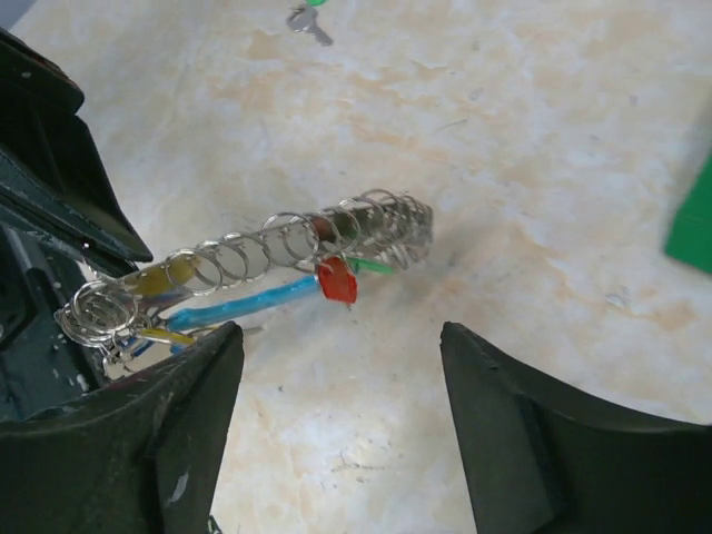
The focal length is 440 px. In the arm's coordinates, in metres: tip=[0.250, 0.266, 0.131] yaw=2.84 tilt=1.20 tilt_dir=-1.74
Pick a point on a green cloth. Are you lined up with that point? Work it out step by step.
Green cloth: at (688, 245)
Going straight down, the gripper lands at: (411, 363)
Offset right in the image ≈ 0.144 m
Offset up in the image ≈ 0.051 m
Image right, in the arm's axes = (cos(yaw), sin(yaw)) = (cos(2.84), sin(2.84)) = (-0.955, 0.297)
Image up, in the arm's axes = (-sin(yaw), cos(yaw)) = (-0.297, -0.955)
Move = offset right × image right + offset up × image up = 0.144 × (-0.955, 0.297) + 0.051 × (-0.297, -0.955) = (-0.153, -0.006) m
New position = tip + move = (0.250, 0.266) + (-0.153, -0.006) = (0.097, 0.260) m
Distance to move = √((-0.153)² + (-0.006)²) = 0.153 m
Lined up (within 0.02 m)? 0.153 ≥ 0.02, so no
